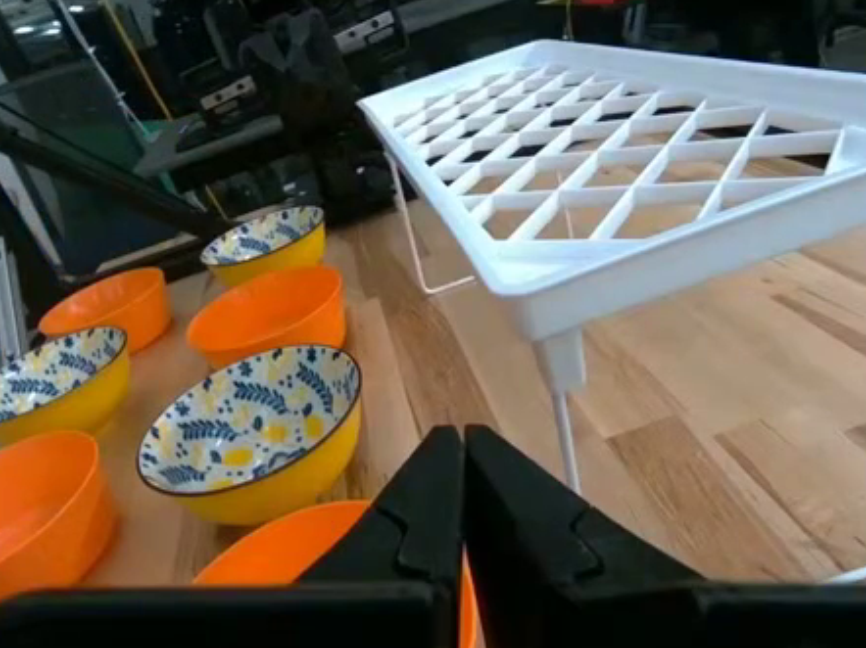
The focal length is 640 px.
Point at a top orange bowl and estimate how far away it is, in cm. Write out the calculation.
Location: (122, 310)
Opposite edges: (40, 329), (166, 304)
Size in pixels = sqrt((166 - 40)^2 + (329 - 304)^2) = 128 px
True size: about 11.7 cm
Depth = focal length * true size / size in pixels = 640 * 11.7 / 128 = 58.5 cm
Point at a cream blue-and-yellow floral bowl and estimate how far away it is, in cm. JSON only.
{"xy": [247, 445], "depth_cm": 38.3}
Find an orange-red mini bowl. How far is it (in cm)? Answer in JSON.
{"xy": [26, 555], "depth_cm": 30.5}
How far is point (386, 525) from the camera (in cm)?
6.8
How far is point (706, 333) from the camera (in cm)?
35.8
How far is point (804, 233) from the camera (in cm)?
15.1
